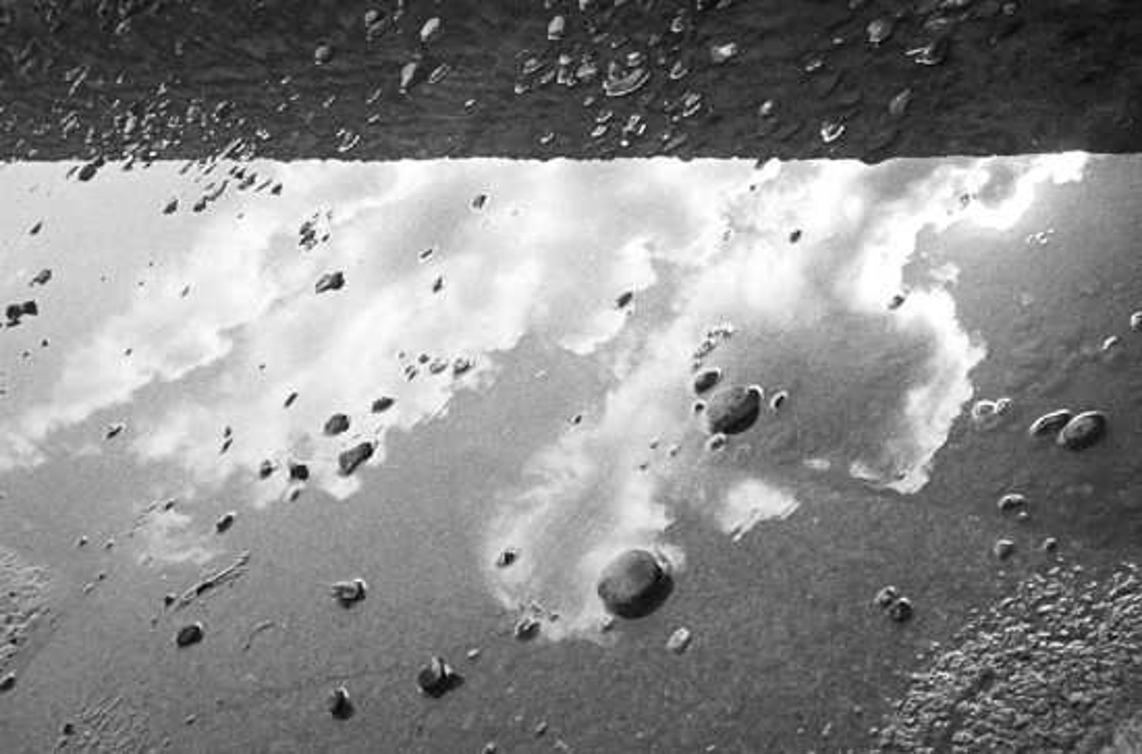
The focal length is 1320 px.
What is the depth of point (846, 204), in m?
2.198
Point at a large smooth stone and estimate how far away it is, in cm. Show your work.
Pixel: (632, 582)
Edges: (607, 607), (657, 557)
Apparent size = sqrt((657 - 607)^2 + (607 - 557)^2) = 71 px
Physical size: about 10.0 cm
Distance = focal length * physical size / apparent size = 1320 * 10.0 / 71 = 185.9 cm
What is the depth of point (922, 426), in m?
1.829
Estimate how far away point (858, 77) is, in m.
2.295
